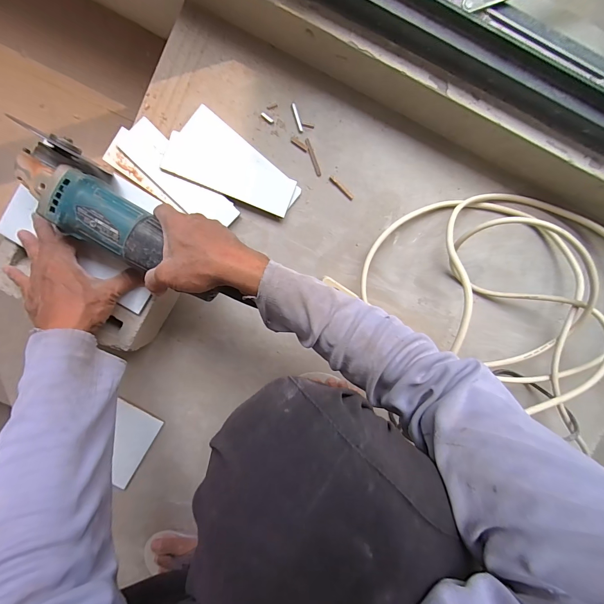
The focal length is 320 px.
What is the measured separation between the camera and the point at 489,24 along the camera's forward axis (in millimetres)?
362

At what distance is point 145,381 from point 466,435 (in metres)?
0.482

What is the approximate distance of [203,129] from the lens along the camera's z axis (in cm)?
47.7

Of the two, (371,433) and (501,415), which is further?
(501,415)

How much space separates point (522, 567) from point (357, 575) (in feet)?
0.329

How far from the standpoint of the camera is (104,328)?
0.414 m

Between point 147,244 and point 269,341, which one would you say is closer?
point 147,244

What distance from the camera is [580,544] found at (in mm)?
148

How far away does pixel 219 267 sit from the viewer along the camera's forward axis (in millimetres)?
292

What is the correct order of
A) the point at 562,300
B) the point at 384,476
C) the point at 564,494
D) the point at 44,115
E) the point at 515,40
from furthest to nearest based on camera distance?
the point at 44,115 > the point at 562,300 > the point at 515,40 > the point at 564,494 > the point at 384,476

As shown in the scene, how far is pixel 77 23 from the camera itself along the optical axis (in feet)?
2.016

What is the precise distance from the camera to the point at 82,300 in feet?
1.109

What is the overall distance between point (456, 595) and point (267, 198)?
0.469 m

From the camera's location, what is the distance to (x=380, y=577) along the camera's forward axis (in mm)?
135

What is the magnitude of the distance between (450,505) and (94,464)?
30.8 centimetres

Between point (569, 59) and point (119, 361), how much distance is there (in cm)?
64.2

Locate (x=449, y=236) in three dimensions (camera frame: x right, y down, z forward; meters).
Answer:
(0.203, -0.090, 0.432)

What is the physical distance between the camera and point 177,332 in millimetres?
519

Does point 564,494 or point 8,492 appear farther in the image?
point 8,492

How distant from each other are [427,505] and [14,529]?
292 mm

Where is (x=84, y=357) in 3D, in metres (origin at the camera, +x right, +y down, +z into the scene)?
(-0.223, 0.057, 0.324)

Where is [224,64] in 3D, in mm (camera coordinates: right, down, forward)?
(-117, -359, 476)

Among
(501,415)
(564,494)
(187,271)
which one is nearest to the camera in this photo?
(564,494)
